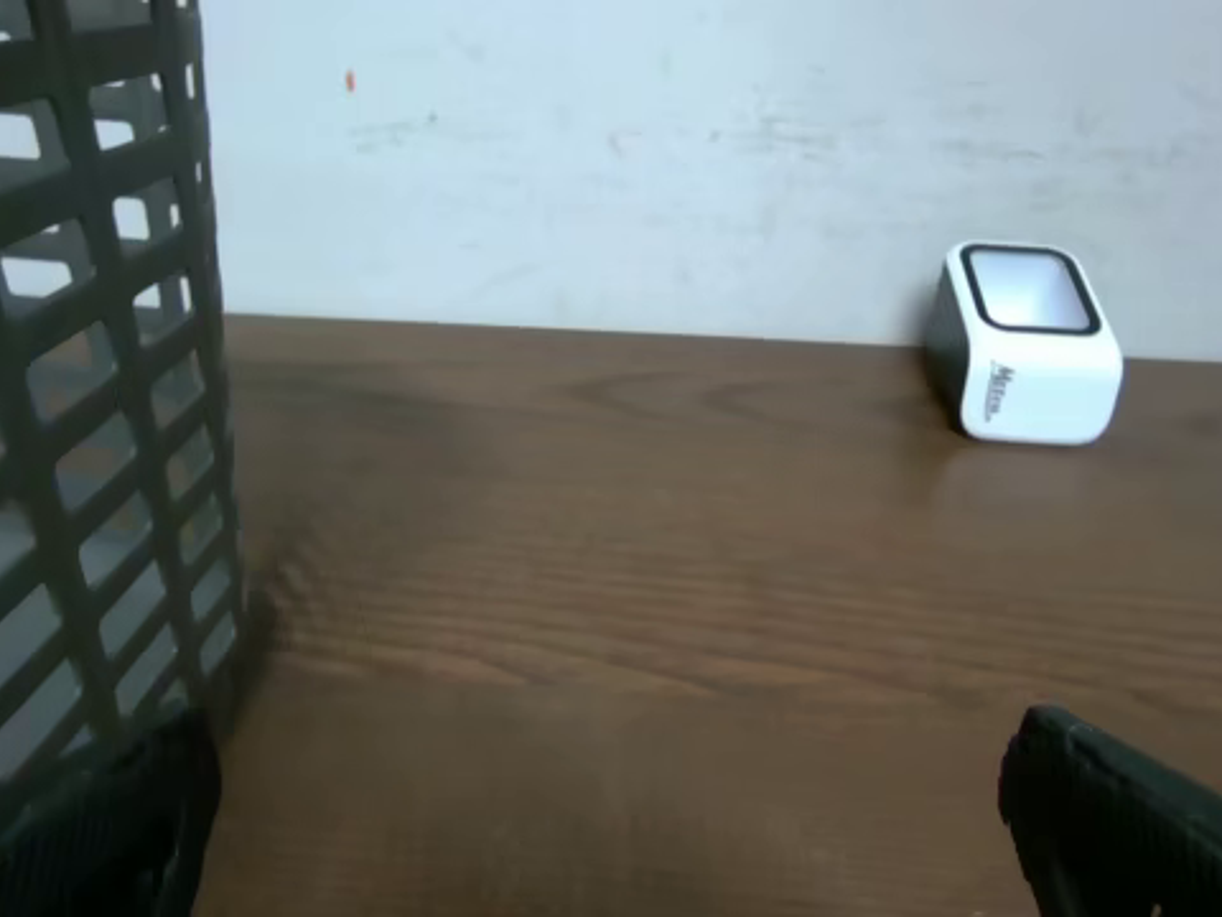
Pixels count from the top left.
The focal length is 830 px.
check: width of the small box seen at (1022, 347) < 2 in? no
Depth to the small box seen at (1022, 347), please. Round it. 45 cm
